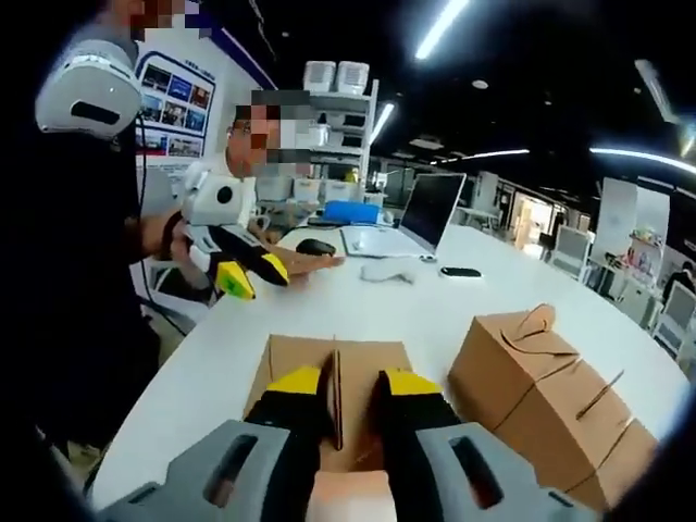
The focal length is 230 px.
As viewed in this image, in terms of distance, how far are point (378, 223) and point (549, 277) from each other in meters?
0.820

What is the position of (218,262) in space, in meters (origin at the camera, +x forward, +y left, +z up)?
(0.185, 0.123, 0.000)

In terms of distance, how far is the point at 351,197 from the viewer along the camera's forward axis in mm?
2153

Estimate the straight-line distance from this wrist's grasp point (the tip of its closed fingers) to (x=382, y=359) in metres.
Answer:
0.010

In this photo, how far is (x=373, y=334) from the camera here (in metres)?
0.294

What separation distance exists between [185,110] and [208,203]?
1970 millimetres

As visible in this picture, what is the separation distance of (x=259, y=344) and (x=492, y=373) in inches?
9.82

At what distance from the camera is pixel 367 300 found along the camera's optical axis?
380 mm

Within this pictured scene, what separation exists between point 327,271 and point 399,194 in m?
5.386

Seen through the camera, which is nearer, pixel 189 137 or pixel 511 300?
pixel 511 300

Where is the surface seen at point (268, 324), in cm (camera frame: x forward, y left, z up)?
(28.5, 11.3, -8.3)

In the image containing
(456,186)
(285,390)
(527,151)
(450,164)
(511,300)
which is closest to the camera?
(285,390)

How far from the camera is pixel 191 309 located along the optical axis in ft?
1.310

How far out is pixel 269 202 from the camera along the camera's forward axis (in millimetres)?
2009

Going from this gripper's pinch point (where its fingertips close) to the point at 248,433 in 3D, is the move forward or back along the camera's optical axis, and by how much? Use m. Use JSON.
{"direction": "back", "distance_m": 0.079}

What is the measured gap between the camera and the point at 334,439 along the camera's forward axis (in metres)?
0.072

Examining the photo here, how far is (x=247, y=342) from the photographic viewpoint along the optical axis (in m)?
0.244

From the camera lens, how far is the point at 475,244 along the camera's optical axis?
94.2cm

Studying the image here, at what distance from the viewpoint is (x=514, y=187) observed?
405.7cm

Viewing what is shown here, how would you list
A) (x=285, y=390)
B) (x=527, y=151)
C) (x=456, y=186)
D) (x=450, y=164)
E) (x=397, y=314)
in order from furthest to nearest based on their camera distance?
(x=450, y=164)
(x=527, y=151)
(x=456, y=186)
(x=397, y=314)
(x=285, y=390)

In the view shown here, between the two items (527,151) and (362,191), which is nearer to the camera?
(362,191)

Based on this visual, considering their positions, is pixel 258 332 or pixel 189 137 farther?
pixel 189 137

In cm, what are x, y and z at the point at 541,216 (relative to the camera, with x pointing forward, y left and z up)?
(356.5, -398.9, 96.0)

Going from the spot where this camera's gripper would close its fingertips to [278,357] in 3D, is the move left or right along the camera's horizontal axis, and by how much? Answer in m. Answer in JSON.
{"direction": "left", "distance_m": 0.056}

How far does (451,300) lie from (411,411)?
376 millimetres

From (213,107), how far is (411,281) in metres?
2.421

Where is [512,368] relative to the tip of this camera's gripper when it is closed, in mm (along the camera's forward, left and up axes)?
(7, -116, -29)
